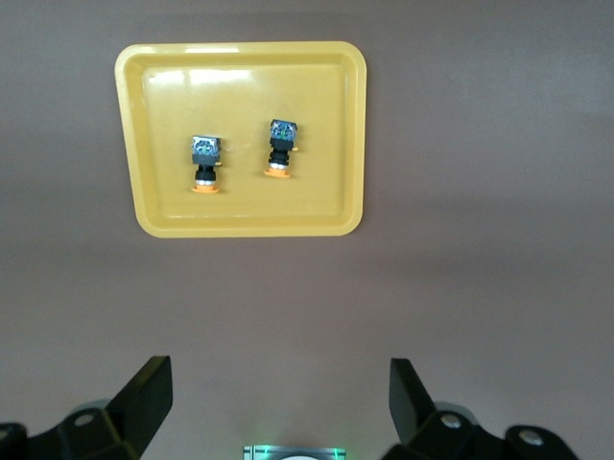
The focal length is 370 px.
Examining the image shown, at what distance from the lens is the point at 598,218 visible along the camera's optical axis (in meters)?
0.572

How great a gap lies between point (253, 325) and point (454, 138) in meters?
0.434

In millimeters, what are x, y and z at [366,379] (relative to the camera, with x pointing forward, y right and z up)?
(660, 101, -265)

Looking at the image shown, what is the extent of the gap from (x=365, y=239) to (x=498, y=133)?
0.248m

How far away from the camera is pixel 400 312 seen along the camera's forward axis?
0.621 metres

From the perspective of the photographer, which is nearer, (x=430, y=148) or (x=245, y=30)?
(x=245, y=30)

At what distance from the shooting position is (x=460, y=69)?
51.2cm

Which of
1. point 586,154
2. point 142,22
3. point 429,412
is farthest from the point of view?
point 586,154

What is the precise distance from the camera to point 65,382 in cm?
66.4

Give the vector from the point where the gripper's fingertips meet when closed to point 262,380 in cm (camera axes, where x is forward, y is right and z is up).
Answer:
(49.8, -7.3, -20.8)

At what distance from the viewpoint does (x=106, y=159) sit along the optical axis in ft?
1.803

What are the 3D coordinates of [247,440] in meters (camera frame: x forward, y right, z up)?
(0.703, -0.119, -0.399)

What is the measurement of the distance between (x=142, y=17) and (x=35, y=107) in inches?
8.02

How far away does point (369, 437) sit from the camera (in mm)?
700

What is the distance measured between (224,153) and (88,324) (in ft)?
1.253

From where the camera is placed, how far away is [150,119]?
0.532 metres

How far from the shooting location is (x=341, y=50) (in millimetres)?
486

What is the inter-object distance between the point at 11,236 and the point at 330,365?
56.4 centimetres

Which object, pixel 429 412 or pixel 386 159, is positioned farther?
pixel 386 159

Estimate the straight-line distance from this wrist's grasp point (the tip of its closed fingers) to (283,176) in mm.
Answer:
391

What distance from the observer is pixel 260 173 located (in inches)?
21.91

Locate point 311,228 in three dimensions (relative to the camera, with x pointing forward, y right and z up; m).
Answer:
(0.556, 0.003, 0.004)

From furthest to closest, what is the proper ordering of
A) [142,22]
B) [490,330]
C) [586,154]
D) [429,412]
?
1. [490,330]
2. [586,154]
3. [142,22]
4. [429,412]

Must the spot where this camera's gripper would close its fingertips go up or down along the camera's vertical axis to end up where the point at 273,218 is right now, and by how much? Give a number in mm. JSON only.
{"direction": "up", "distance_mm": 79}

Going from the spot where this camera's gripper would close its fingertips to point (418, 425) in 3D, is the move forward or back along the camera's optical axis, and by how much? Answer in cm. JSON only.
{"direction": "back", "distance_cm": 5.1}

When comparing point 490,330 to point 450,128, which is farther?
point 490,330

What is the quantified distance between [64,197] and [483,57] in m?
0.647
